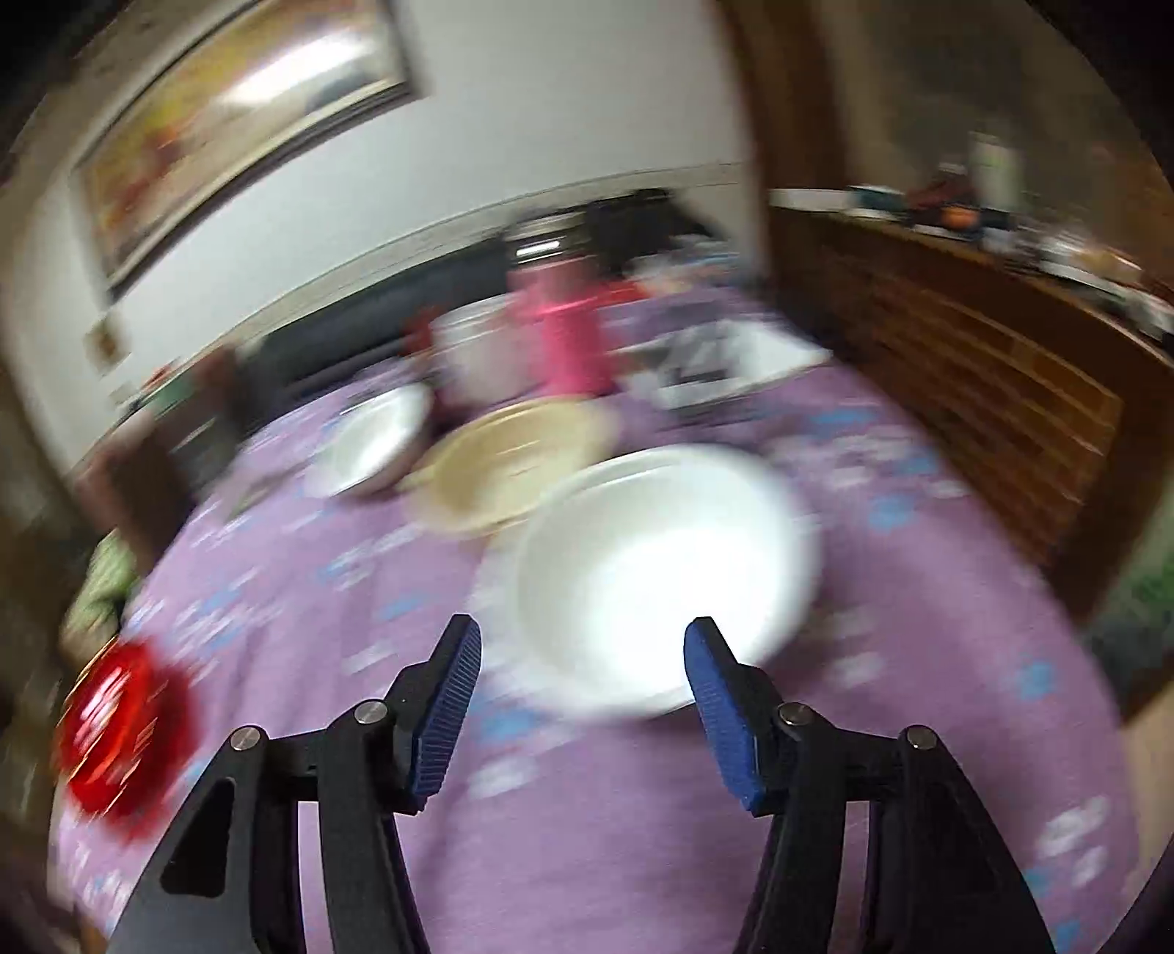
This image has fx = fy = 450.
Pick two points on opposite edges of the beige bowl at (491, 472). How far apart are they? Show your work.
Actual size ~ 15.1 cm
Edge pixels: (417, 513), (604, 410)
Size in the image = sqrt((604 - 417)**2 + (513 - 410)**2) = 213 px
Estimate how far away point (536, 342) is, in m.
0.433
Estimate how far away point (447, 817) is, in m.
0.175
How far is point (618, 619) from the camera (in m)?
0.242
